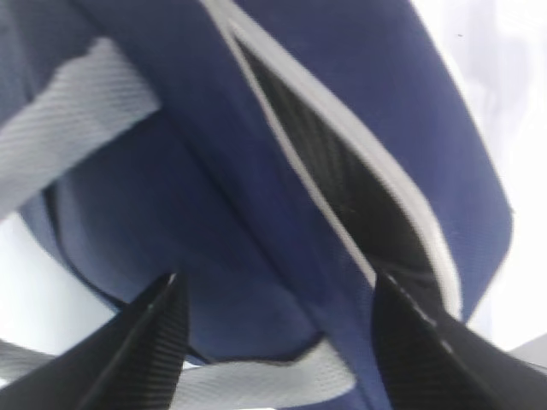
> At which pixel can you see a grey handle strap, and how far away, in inches? If it isn't there, say "unknown".
(266, 379), 5.4 inches
> From this vantage point, how far off is the point at (16, 388), in inches? Digits only.
2.6
